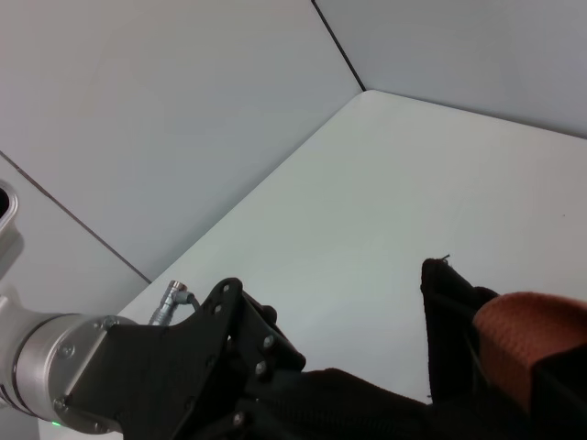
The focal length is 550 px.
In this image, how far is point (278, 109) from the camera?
2.485 feet

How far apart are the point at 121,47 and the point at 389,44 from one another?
310mm

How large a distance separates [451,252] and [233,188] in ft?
1.212

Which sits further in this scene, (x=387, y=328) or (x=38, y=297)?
(x=38, y=297)

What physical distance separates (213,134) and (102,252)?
0.687 ft

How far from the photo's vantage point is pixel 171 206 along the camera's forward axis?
738mm

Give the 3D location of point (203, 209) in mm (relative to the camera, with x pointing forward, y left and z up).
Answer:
(761, 132, 16)

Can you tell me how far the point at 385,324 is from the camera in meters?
0.472

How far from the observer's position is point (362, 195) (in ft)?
2.015

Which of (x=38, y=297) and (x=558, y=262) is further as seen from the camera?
(x=38, y=297)

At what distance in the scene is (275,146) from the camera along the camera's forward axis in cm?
77.6

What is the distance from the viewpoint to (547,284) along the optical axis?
16.34 inches

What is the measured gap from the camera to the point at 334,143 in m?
0.726

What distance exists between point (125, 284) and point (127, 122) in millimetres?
220

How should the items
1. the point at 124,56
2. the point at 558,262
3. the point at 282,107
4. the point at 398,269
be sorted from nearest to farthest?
the point at 558,262 → the point at 398,269 → the point at 124,56 → the point at 282,107

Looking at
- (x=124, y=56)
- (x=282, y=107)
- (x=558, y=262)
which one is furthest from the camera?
(x=282, y=107)

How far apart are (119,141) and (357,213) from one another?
0.999 ft

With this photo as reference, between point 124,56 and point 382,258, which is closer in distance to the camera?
point 382,258

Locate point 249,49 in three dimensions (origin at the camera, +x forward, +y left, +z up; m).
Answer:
(0.709, 0.063, 0.219)

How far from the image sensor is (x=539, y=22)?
458 mm

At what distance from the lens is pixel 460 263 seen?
47.3cm

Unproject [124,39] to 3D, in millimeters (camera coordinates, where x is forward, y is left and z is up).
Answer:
(638, 200, 207)

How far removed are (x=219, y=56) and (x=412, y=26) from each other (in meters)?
0.240
